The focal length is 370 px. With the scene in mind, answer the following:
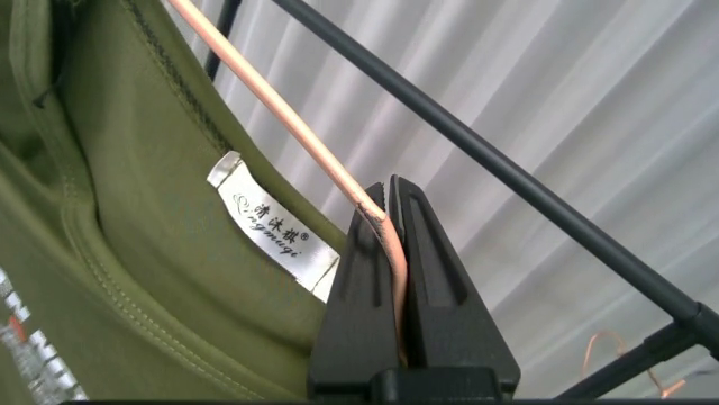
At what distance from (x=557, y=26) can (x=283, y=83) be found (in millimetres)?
827

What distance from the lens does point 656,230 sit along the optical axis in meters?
0.833

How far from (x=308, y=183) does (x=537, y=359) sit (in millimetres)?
905

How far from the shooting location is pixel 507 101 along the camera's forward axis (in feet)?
3.042

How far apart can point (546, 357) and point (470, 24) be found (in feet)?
3.108

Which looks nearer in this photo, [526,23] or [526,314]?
[526,23]

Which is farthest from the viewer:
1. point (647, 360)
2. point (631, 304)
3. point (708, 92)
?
point (631, 304)

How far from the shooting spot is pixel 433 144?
105.4 cm

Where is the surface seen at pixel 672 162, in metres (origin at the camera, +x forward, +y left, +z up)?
(0.783, -0.692, 0.090)

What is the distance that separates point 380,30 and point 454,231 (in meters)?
0.621

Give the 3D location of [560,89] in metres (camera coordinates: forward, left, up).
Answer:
(0.861, -0.487, 0.273)

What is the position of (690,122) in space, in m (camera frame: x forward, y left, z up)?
(0.751, -0.701, 0.171)

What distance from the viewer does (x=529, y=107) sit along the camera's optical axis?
907 mm

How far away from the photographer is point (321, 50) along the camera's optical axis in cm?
116.6

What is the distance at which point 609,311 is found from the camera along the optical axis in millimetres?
928

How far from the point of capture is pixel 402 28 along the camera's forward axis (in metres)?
1.017

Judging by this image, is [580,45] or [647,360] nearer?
[647,360]

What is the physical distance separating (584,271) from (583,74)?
493 mm

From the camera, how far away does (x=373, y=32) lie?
1.055 m

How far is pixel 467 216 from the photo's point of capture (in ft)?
3.436

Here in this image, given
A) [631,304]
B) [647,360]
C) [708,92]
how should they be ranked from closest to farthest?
1. [647,360]
2. [708,92]
3. [631,304]

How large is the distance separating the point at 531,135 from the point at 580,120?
109 millimetres
